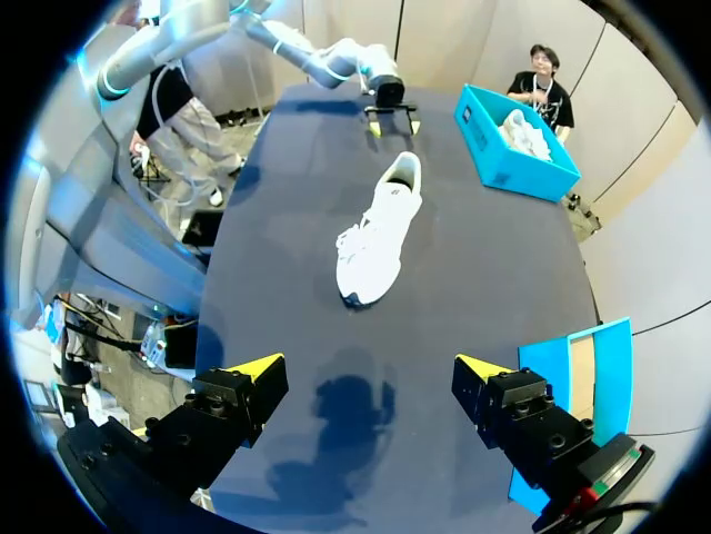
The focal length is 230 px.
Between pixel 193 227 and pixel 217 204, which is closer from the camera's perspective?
pixel 193 227

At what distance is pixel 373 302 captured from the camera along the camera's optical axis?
41.3cm

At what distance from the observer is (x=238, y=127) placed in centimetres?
173.8

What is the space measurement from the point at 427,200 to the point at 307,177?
0.29 meters

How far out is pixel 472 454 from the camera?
31.3 centimetres

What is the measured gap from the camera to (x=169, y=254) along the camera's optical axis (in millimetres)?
526

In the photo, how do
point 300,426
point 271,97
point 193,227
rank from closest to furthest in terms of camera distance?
1. point 300,426
2. point 193,227
3. point 271,97

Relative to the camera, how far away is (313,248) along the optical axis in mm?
443

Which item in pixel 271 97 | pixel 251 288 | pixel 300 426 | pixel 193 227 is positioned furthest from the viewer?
pixel 271 97

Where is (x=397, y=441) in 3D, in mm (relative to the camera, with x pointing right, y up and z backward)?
(45, -287, -325)

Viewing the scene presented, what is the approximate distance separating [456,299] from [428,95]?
0.82 meters

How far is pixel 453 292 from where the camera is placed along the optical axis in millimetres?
428

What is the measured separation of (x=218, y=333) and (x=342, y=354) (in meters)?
0.25

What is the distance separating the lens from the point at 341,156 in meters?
0.54

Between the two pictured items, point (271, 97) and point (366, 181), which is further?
point (271, 97)

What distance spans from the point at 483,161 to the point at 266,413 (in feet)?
2.17

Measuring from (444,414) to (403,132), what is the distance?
70.7 cm

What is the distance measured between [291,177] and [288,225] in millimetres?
141

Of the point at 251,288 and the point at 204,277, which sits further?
the point at 204,277

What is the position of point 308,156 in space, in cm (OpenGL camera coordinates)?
(-16.1, 30.3, -53.7)

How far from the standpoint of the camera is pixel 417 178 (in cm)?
41.0

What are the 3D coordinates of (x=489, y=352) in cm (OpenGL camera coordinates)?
(22.6, -14.9, -38.8)

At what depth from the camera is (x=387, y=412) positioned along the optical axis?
0.34m
